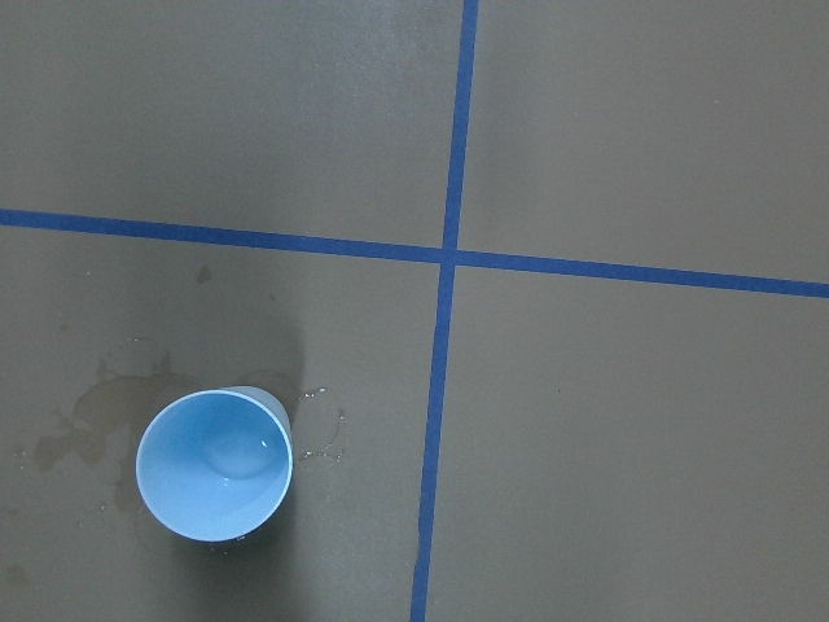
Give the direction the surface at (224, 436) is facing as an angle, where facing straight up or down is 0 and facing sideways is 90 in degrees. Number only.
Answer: 2
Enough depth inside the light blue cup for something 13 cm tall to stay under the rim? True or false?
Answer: false
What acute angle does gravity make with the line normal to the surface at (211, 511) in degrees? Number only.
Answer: 86
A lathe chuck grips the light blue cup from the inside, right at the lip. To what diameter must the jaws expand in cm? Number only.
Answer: 7
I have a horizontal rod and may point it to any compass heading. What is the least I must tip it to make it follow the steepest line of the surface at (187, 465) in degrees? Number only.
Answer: 85
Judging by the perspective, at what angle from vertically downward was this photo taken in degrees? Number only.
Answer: 6
